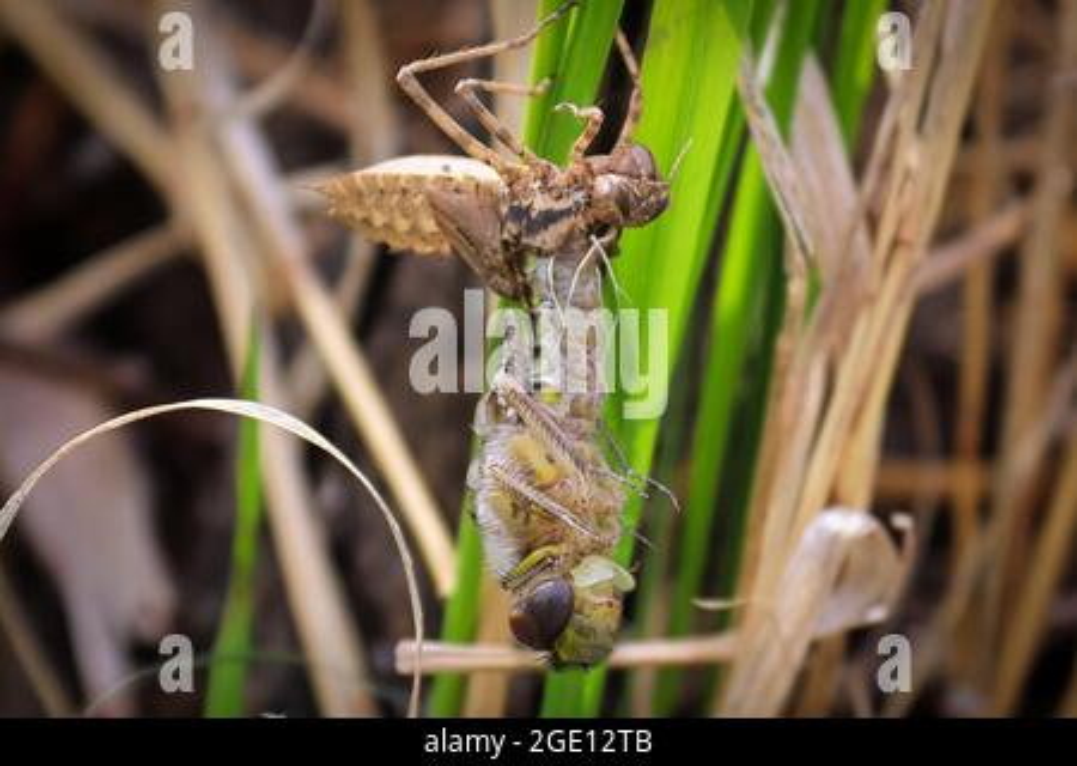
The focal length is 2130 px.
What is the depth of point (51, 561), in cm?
22.1
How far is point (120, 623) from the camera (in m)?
0.218
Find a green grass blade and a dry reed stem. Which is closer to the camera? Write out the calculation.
Green grass blade: pixel (240, 563), depth ≈ 16.9 cm
Dry reed stem: pixel (329, 333), depth ≈ 20.1 cm
Comparison: 16.9 < 20.1
Closer to the camera: green grass blade
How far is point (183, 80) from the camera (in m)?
0.225
